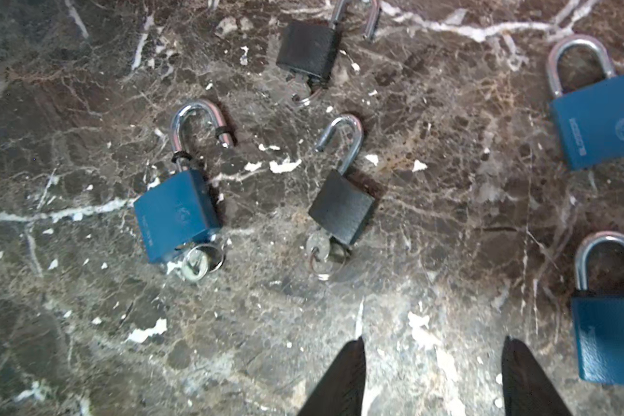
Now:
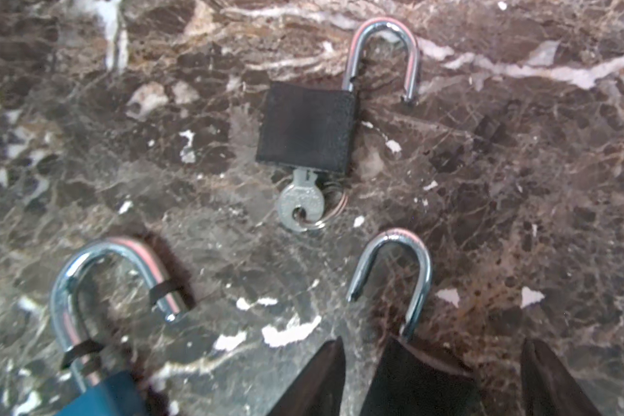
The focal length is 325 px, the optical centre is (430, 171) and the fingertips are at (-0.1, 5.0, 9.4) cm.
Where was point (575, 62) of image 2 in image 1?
[475, 23]
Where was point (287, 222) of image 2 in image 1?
[290, 104]
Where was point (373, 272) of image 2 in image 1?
[332, 139]
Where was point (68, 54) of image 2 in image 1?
out of view
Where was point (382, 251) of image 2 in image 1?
[339, 127]
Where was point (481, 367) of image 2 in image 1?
[383, 201]
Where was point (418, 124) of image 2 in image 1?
[372, 55]
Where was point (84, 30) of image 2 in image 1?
out of view
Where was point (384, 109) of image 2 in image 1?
[354, 44]
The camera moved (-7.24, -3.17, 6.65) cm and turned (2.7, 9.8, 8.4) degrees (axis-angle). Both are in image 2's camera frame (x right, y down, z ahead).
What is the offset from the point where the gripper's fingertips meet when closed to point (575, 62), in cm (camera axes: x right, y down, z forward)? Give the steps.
Same point in image 1: (475, 23)
Lens distortion: small
Without the rotation = (475, 23) rotated by (-2.7, -9.8, -8.4) degrees = (399, 41)
Disparity in x = 399 - 575 = -176 px
Pixels from centre = 399 - 430 = -31 px
Depth = (focal length * move right - pixels from centre * move ahead) / disparity = (325 * (-7.24) - (-31) * 6.65) / (-176) = (-2353 - (-206.15)) / (-176) = -2146.85 / (-176) = 12.2 cm
Right of the camera: about 5.5 cm
Down from the camera: about -3.9 cm
From the fingertips = (right, down, depth) - fingertips = (5.5, -3.9, 12.2) - (-0.1, 5.0, 9.4) = (5.6, -8.9, 2.8) cm
Between the fingers? no
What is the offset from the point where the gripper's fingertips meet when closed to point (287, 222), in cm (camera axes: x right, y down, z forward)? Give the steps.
Same point in image 1: (290, 104)
Lens distortion: small, but non-square pixels can throw off triangulation
Depth: about 11.4 cm
Right of the camera: about -5.0 cm
Down from the camera: about 1.6 cm
From the fingertips = (right, down, depth) - fingertips = (-5.0, 1.6, 11.4) - (-0.1, 5.0, 9.4) = (-4.9, -3.4, 2.0) cm
Between the fingers? no
